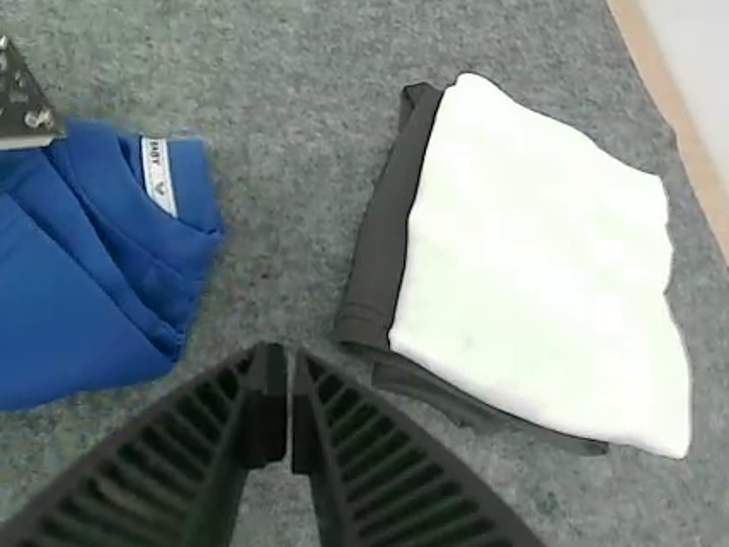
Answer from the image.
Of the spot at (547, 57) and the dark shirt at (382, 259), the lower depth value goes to the dark shirt at (382, 259).
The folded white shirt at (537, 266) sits 379mm from the camera.
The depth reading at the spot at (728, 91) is 519mm.
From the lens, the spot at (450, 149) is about 390mm away.
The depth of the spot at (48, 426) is 299mm.
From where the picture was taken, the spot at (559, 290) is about 377mm away.
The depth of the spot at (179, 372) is 328mm.
